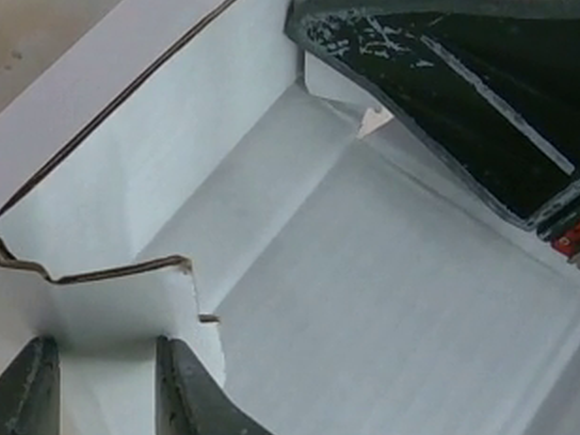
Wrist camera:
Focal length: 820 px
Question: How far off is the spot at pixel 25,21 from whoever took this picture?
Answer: 215 mm

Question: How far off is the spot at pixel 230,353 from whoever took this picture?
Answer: 201 mm

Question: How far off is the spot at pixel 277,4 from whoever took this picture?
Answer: 212 mm

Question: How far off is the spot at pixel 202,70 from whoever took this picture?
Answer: 190 mm

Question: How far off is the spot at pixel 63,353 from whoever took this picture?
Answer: 145 mm

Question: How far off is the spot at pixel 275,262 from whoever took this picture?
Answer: 216 mm

